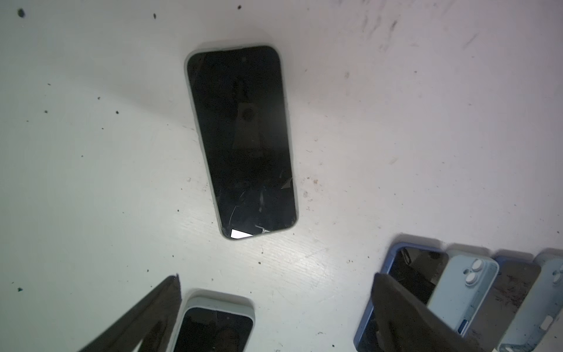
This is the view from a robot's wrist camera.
In gripper-forward terms, how far away is the blue phone at (415, 263) from the tips? Spell it out.
Four inches
What's the approach distance from the fingertips to the phone case at (470, 273)? Spell it out.
Four inches
Which direction and how far sideways to align the fingertips with the blue phone at (415, 263)? Spell it out.
Six inches to the right
So is the phone case at (470, 273) left of the fingers, or right of them?
Right
